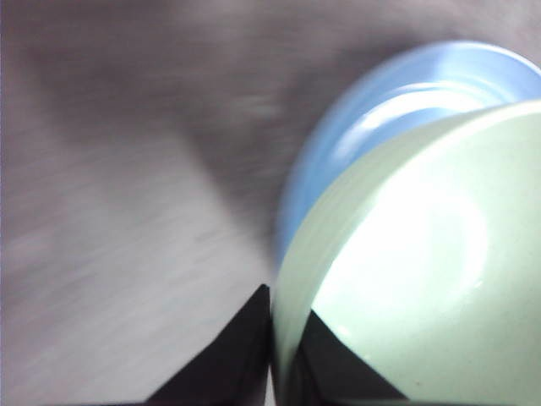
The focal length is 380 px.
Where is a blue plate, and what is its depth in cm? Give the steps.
Position in the image: (433, 82)
Endpoints: (284, 193), (508, 50)
Span in the image = √((508 − 284)² + (193 − 50)²) = 266 px
Actual span ≈ 14.3 cm
Depth = focal length × actual span ÷ span in the image = 380 × 14.3 ÷ 266 = 20.4 cm
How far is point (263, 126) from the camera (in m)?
0.195
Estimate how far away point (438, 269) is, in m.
0.152
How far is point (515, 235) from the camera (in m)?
0.144
